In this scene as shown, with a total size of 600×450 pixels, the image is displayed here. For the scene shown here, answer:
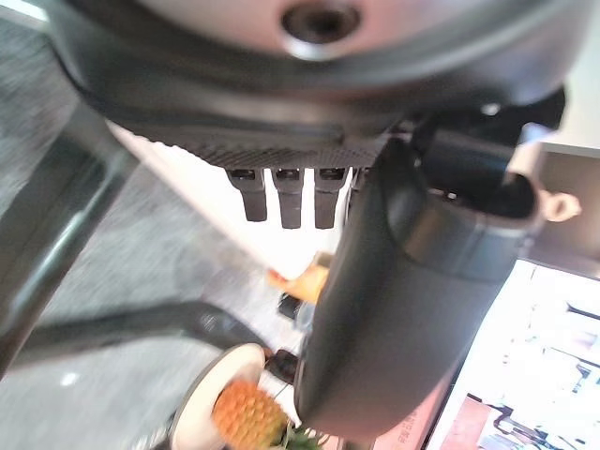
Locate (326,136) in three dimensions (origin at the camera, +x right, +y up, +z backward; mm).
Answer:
(3, 21, -60)

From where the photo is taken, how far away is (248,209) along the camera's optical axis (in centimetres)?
15.7

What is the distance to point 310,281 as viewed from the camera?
17.47 inches

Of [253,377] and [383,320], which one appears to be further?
[253,377]

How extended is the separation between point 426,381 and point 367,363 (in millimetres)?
15

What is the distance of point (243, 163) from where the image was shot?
8.5cm

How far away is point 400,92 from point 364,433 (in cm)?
9.0

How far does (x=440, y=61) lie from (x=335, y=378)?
72mm

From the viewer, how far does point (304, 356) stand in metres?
0.087

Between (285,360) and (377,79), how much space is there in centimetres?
53.6

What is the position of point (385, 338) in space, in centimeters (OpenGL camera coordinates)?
(1.5, -2.2, -6.1)

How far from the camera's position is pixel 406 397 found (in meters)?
0.072

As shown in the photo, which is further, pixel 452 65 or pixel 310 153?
pixel 310 153

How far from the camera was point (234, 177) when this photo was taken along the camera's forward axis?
0.399 ft

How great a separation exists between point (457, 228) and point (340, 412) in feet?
0.203

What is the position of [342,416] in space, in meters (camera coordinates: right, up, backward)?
(0.008, -0.051, -0.081)

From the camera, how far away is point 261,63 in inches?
1.84

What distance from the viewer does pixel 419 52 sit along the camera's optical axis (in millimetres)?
45

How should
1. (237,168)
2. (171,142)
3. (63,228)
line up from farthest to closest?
(63,228), (237,168), (171,142)

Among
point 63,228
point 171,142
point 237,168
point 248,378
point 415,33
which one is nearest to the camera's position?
point 415,33

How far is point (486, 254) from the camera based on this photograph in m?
0.049

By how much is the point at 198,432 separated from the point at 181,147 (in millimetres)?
497

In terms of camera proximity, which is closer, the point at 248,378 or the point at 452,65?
the point at 452,65
